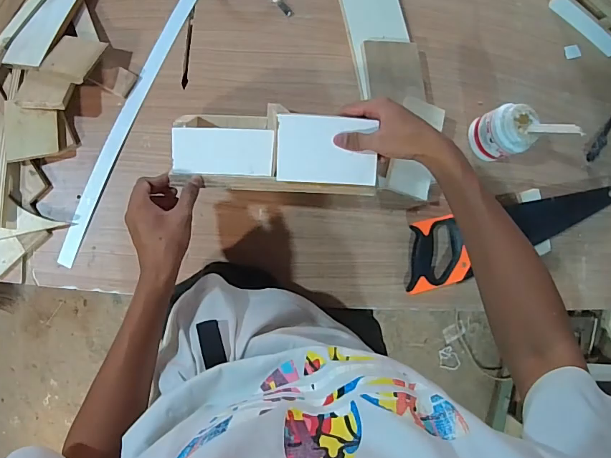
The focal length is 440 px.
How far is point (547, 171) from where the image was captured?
771mm

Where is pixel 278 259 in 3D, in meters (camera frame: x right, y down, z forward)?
(-0.042, 0.047, 0.689)

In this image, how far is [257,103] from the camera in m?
0.68

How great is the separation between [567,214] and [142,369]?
79.0 centimetres

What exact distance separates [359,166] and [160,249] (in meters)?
0.25

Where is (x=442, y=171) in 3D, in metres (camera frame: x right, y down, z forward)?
(0.150, -0.062, 0.460)

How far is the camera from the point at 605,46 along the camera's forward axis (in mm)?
765

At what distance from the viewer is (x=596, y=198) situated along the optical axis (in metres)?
0.78

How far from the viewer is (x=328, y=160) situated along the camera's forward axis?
20.59 inches

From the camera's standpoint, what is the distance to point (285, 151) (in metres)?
0.52

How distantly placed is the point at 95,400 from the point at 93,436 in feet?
0.12

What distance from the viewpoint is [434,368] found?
5.110ft

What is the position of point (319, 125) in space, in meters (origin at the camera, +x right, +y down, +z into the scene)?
(0.018, -0.121, 0.510)

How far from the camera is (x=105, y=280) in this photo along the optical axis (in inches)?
25.54

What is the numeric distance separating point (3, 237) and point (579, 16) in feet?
3.99

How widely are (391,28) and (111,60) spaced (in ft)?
1.58

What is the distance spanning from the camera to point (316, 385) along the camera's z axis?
35.8 cm
